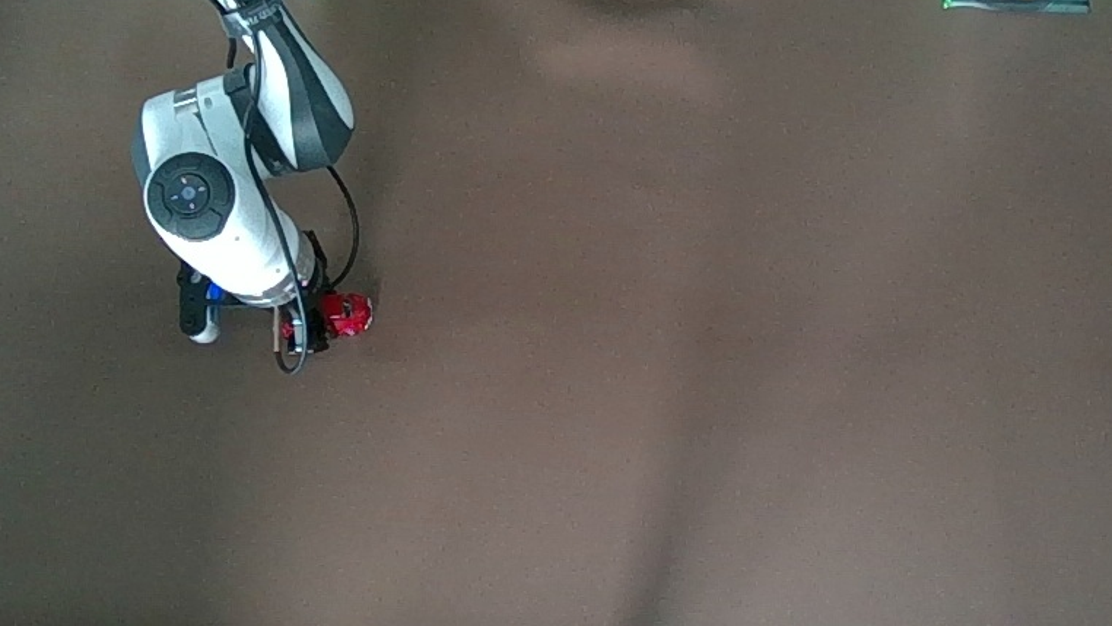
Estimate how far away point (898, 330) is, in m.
1.101
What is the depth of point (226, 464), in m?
1.052
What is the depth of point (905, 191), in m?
1.158
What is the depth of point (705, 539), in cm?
102.8
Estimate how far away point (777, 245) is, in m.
1.137
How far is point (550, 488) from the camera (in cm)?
104.7
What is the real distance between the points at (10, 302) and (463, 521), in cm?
59.9
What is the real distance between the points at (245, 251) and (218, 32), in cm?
59.1
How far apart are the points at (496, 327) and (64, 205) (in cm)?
55.2
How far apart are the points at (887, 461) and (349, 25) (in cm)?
85.9
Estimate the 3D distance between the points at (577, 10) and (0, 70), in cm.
73.9
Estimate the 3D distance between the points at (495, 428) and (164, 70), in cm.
64.1
